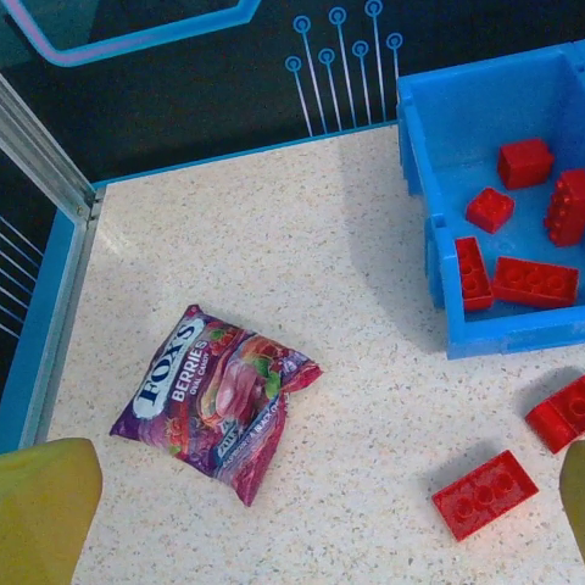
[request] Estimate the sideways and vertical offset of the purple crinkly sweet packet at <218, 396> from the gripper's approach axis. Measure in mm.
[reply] 87 left, then 174 down
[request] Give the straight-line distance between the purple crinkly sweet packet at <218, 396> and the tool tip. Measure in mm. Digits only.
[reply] 302
